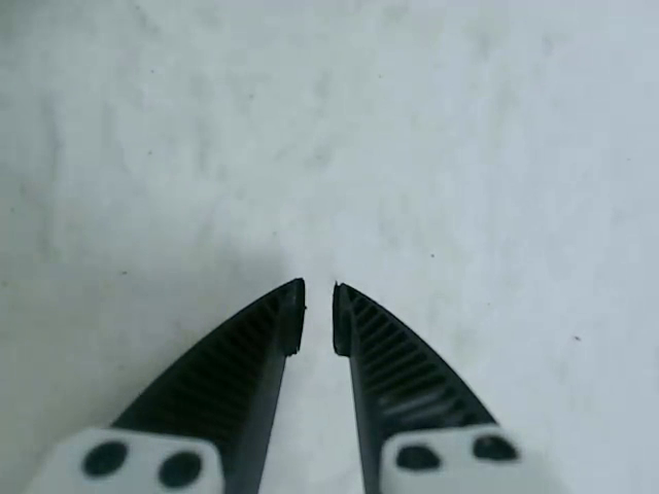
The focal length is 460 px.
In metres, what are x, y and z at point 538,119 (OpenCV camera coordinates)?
(0.081, -0.052, 0.189)

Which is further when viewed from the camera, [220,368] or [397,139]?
[397,139]

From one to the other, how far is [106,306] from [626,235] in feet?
0.638

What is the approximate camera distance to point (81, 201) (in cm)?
14.0

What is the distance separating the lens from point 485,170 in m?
0.178

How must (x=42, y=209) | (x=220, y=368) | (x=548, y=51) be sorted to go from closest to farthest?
(x=220, y=368)
(x=42, y=209)
(x=548, y=51)

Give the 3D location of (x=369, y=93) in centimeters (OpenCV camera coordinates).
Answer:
(1.1, -5.7, 17.1)

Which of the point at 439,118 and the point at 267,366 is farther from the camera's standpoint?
the point at 439,118

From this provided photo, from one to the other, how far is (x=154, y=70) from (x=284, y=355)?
0.102m

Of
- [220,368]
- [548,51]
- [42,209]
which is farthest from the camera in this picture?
[548,51]

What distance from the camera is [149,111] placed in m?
0.149

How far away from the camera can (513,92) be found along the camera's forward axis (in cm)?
18.8

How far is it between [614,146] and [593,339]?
8.2 centimetres

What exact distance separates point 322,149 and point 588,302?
0.386ft

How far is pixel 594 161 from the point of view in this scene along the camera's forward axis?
19.3 cm

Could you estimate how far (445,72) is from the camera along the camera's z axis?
0.595 feet

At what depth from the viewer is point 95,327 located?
135 millimetres

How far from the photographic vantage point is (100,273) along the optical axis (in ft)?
0.451

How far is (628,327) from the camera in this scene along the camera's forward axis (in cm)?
18.3

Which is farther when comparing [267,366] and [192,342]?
[192,342]

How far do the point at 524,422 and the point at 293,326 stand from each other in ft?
0.316

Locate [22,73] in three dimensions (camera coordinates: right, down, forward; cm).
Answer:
(-9.7, -5.3, 14.2)

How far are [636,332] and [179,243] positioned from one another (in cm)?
17.5
